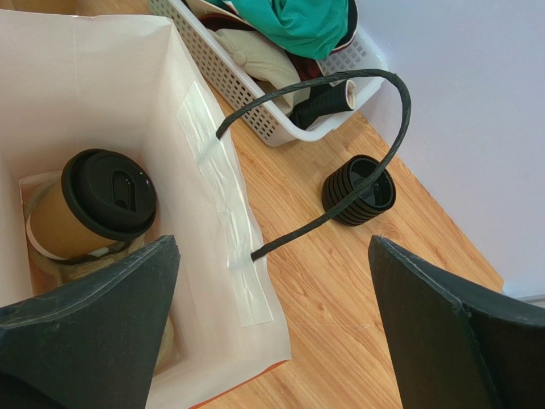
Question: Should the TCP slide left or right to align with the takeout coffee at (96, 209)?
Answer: Left.

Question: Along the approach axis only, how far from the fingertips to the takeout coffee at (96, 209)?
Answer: Around 10.5 cm.

